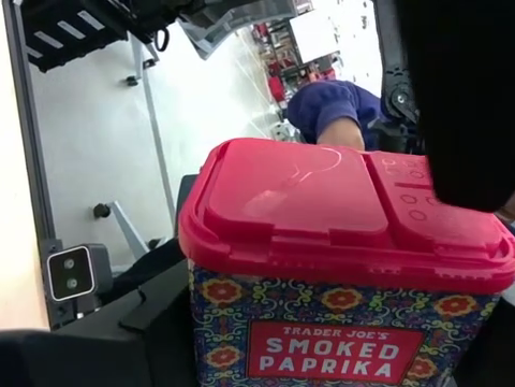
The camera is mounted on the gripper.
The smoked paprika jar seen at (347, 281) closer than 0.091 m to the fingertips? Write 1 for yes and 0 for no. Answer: 1
